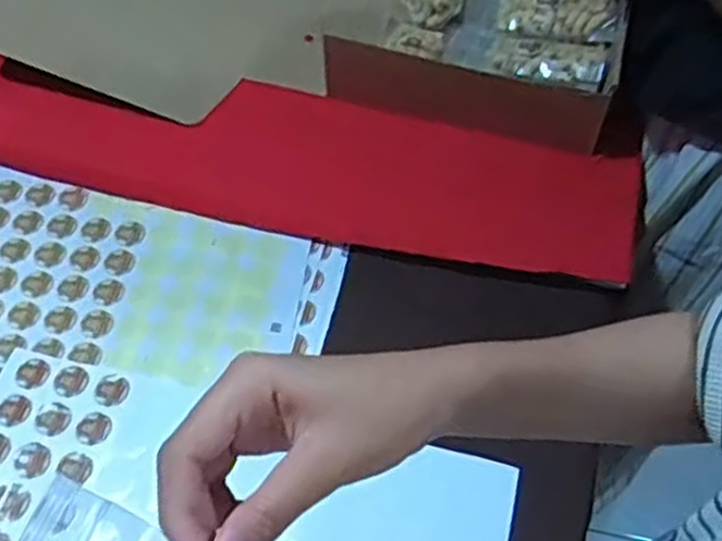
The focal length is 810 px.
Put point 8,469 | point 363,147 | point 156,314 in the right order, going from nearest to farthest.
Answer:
point 8,469 → point 156,314 → point 363,147

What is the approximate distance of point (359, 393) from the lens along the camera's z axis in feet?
0.982

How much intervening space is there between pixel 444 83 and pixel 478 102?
4.5 cm

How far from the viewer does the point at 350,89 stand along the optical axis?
0.895 meters

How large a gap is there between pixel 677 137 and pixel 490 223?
30.1cm

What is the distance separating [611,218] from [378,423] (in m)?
0.863

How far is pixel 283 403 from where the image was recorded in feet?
0.957

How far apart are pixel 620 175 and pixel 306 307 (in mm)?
467

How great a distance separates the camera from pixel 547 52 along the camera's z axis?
2.930 feet

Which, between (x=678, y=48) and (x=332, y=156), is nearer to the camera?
(x=678, y=48)

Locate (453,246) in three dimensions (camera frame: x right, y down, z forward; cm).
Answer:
(13.0, -3.4, 113.7)

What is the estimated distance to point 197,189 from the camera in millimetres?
1075

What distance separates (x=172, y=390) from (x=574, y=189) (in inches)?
23.21

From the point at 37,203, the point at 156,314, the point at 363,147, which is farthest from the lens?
the point at 363,147

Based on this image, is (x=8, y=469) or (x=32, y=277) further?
(x=32, y=277)

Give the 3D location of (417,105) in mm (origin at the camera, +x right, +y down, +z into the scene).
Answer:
(62, -181, 890)

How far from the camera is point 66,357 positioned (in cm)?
75.2

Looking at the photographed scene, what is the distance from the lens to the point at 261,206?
1.103 metres

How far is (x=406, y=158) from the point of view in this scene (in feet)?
3.350

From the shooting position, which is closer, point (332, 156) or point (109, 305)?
point (109, 305)

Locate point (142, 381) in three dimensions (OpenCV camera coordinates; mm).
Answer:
(-198, 100, 726)

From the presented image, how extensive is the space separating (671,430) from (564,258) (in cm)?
73.8

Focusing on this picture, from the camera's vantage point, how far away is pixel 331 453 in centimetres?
29.1
